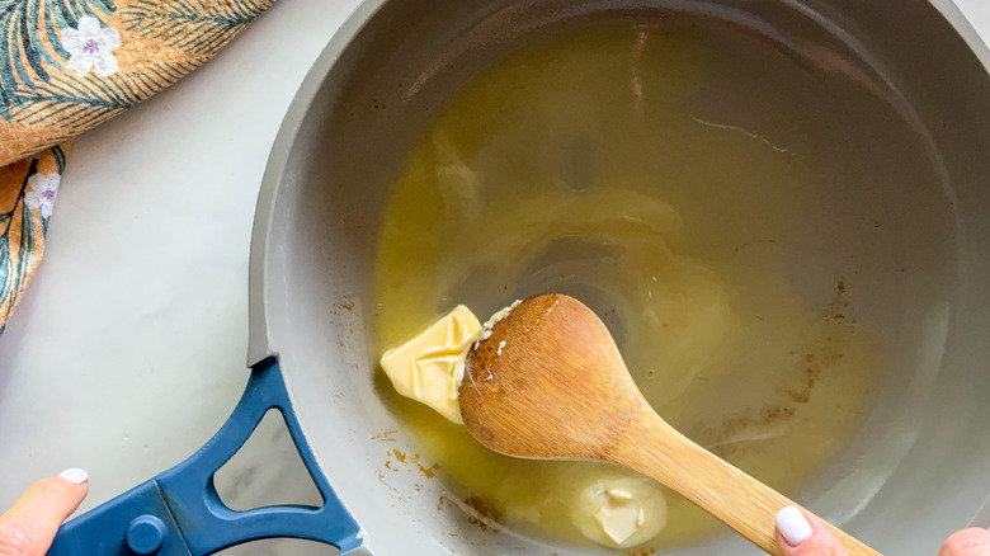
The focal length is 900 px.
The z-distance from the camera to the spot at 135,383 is 0.31 m.
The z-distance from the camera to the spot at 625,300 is 0.35 m.
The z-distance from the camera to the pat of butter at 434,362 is 0.33 m.
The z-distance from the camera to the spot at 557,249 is 0.35 m.
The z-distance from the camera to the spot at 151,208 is 0.32 m.
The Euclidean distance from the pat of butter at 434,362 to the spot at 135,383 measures 0.10 m.
